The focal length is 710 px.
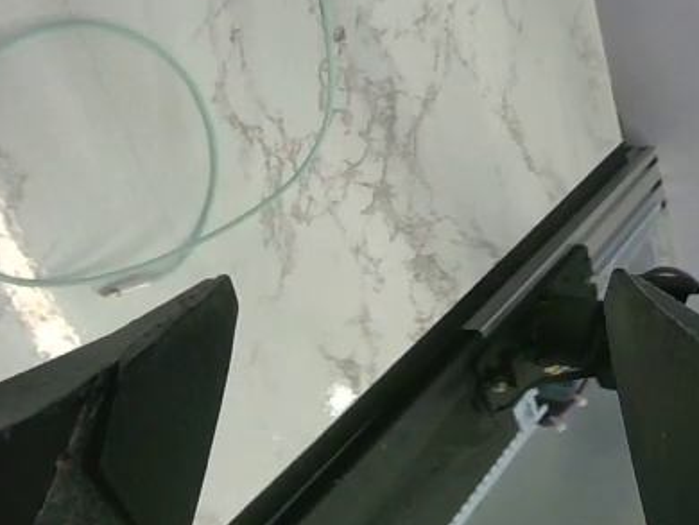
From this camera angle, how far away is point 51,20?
1.092 feet

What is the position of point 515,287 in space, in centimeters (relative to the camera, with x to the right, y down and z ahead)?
(14.7, 2.2, 61.3)

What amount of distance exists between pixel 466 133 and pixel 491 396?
0.219 metres

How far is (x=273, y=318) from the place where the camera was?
0.436 metres

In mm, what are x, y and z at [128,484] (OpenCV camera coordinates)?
(-30, 30, 102)

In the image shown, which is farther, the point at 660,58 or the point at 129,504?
the point at 660,58

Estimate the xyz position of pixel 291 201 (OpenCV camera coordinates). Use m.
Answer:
(-0.035, -0.038, 0.437)

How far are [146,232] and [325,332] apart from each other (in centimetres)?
14.1

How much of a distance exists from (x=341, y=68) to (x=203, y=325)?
1.155ft

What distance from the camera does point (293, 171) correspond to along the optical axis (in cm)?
43.6

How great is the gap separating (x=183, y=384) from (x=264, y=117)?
12.37 inches

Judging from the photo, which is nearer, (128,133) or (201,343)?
(201,343)

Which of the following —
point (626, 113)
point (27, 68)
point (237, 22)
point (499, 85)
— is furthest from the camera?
point (626, 113)

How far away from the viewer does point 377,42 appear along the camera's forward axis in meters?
0.474

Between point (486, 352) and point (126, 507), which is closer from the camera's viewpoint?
point (126, 507)

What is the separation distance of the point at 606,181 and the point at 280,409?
46.9 cm

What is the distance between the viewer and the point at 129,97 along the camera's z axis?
1.187 feet

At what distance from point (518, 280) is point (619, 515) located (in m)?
0.352

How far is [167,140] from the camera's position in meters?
0.378

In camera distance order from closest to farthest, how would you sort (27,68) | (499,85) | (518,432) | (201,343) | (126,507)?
(126,507) < (201,343) < (27,68) < (499,85) < (518,432)

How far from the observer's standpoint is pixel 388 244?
0.498 m

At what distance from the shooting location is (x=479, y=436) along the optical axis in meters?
0.587

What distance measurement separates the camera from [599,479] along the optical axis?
2.440 feet
